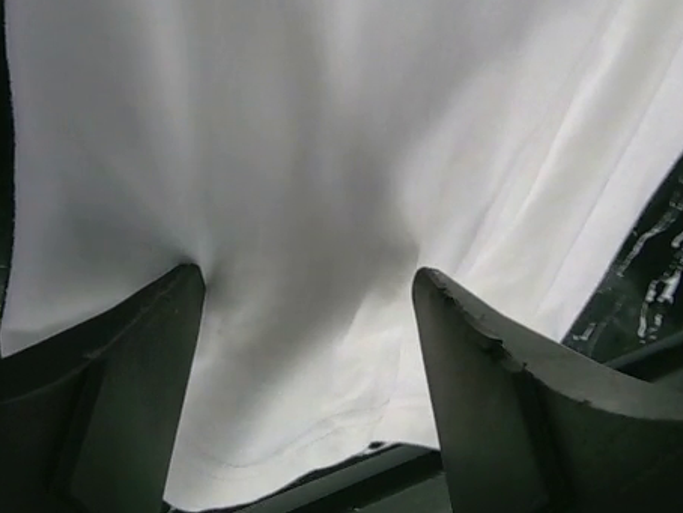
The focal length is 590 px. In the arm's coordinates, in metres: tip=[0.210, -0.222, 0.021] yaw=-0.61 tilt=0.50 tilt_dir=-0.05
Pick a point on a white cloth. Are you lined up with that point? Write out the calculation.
White cloth: at (316, 71)
Where the gripper would land: (286, 259)
Gap right in the image ≈ 0.009 m
Gap up in the image ≈ 0.052 m
Image right, in the arm's axes = (cos(yaw), sin(yaw)) = (cos(-0.61), sin(-0.61)) = (0.820, -0.573)
Image up, in the arm's axes = (-sin(yaw), cos(yaw)) = (0.573, 0.820)
Move = gap right × image right + gap up × image up = 0.009 × (0.820, -0.573) + 0.052 × (0.573, 0.820) = (0.037, 0.037) m
Target = tip + move = (0.210, -0.222) + (0.037, 0.037) = (0.247, -0.185) m
Distance to move = √(0.037² + 0.037²) = 0.052 m
Lined up (within 0.02 m)? 0.052 ≥ 0.02, so no
